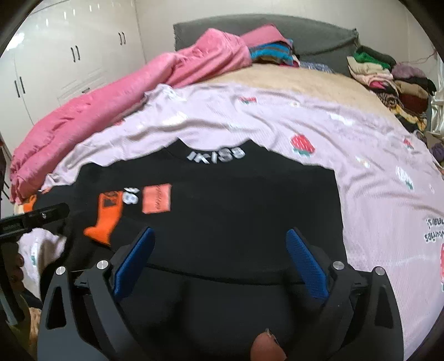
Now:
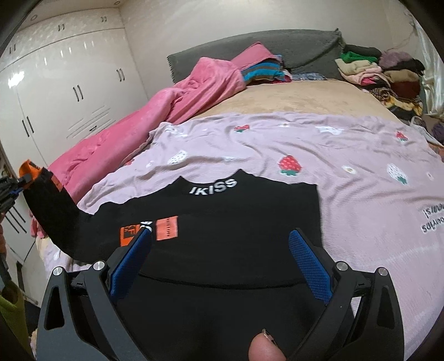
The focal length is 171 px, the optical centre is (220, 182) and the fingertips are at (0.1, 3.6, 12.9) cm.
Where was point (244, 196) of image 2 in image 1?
[252, 171]
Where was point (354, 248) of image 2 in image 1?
[369, 246]
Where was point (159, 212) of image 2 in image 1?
[148, 179]
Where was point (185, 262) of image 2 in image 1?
[179, 245]
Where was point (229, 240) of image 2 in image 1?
[236, 222]
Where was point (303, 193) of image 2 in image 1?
[320, 177]
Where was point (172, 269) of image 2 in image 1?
[161, 253]
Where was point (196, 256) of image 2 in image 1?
[194, 239]
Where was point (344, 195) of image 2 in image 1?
[359, 187]
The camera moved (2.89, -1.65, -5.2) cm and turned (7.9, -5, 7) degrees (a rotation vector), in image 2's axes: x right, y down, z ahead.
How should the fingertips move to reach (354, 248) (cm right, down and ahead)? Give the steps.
Same point in image 1: (369, 246)
Lens distortion: too large to triangulate
Depth by eye ≈ 17.1 cm
Right of the camera ≈ 19.0 cm
Down from the camera ≈ 9.3 cm
From the fingertips = (right, down, depth) - fingertips = (19.0, 9.3, 17.1) - (0.1, 3.6, 12.9) = (18.9, 5.7, 4.2) cm
Between the fingers? no
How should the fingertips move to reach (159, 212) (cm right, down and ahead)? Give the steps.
Same point in image 1: (148, 179)
Lens distortion: small
With the camera's turn undone = (148, 179) rotated by (-7.9, 5, -7) degrees = (166, 210)
Disparity in x = 166 - 159 = 7 px, too small to triangulate
Depth by eye ≈ 30.9 cm
Right of the camera ≈ -11.7 cm
Down from the camera ≈ 5.8 cm
From the fingertips = (right, down, depth) - fingertips = (-11.7, 5.8, 30.9) - (0.1, 3.6, 12.9) = (-11.8, 2.2, 18.0) cm
Between the fingers? no
